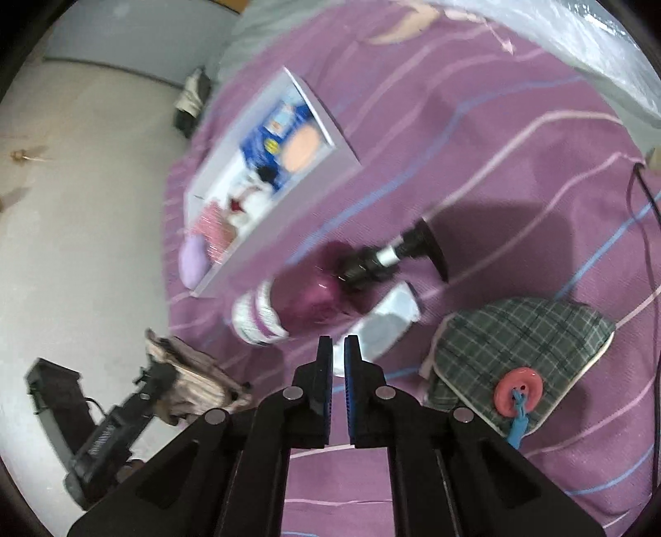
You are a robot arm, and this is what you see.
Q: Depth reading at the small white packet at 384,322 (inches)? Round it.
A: Roughly 6in.
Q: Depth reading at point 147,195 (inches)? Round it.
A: Roughly 22in.
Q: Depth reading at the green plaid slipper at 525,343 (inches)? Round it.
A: Roughly 3in.
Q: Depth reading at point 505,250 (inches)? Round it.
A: Roughly 4in.
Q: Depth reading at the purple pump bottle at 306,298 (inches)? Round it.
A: Roughly 6in.
